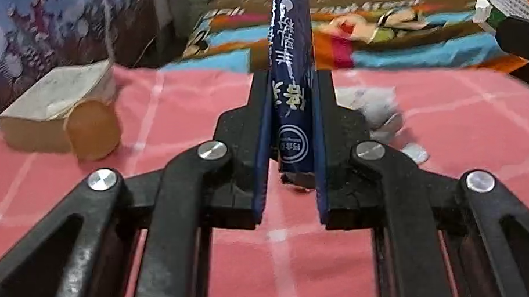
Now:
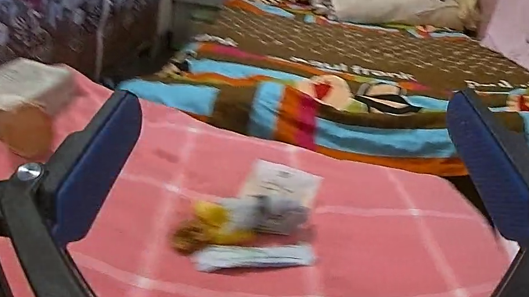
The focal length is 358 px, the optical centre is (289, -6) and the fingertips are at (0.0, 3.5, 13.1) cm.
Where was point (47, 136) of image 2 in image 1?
[115, 129]
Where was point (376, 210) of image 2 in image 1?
[455, 103]
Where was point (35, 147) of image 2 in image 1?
[107, 144]
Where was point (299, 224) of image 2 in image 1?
[397, 130]
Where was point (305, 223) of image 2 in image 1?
[401, 127]
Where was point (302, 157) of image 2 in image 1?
[367, 77]
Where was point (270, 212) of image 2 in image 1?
[370, 121]
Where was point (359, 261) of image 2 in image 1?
[465, 146]
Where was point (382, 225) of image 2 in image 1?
[467, 113]
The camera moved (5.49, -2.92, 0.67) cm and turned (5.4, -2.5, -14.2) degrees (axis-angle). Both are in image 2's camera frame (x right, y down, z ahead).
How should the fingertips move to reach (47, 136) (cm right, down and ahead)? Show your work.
Match in image 1: (115, 129)
Lens distortion: too large to triangulate
Depth by eye ≈ 24.0 cm
Right of the camera ≈ -21.0 cm
Down from the camera ≈ 12.3 cm
Offset = (right, down, depth) - fingertips = (-21.0, 12.3, 24.0) - (0.0, 3.5, 13.1) = (-21.0, 8.8, 10.9) cm
Is that point where the fingertips would close? no
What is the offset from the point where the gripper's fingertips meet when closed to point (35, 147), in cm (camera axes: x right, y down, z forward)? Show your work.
Match in image 1: (107, 144)
Lens distortion: too large to triangulate
Depth by eye ≈ 23.1 cm
Right of the camera ≈ -22.0 cm
Down from the camera ≈ 13.3 cm
Offset = (right, down, depth) - fingertips = (-22.0, 13.3, 23.1) - (0.0, 3.5, 13.1) = (-22.0, 9.8, 10.0) cm
Is that point where the fingertips would close? no
